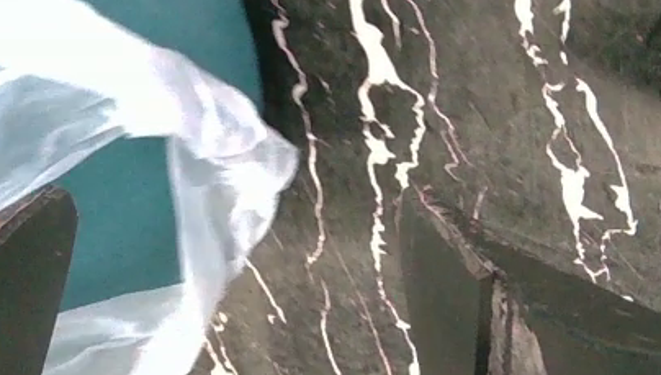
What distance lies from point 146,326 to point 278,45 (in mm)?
111

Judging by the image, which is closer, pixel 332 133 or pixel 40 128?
pixel 40 128

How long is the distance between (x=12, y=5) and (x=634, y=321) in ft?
0.421

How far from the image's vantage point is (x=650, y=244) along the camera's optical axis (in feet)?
0.647

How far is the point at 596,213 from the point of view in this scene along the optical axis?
0.203 metres

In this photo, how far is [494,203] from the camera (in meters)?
0.222

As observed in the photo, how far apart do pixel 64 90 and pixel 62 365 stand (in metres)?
0.071

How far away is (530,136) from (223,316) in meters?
0.192

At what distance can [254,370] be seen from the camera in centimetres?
34.5

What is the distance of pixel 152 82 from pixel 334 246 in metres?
0.133

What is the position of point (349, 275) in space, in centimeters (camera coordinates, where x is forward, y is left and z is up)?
(27.6, -0.6, -3.3)

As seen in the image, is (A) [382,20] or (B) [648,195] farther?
(A) [382,20]

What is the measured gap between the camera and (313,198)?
0.889ft

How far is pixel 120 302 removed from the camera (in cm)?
18.7

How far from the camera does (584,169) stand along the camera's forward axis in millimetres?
200

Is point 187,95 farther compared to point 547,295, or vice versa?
point 187,95

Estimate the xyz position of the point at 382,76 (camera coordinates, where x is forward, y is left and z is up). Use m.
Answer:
(0.228, -0.016, 0.036)

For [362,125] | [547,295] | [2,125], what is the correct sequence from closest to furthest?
[547,295], [2,125], [362,125]

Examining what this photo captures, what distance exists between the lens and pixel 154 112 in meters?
0.160

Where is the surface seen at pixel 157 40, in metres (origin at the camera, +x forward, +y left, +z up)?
(0.190, 0.048, 0.041)

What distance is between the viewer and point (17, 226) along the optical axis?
11.6cm

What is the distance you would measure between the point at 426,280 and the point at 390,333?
0.151 m

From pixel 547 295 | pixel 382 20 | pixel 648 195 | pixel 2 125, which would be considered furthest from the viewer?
pixel 382 20
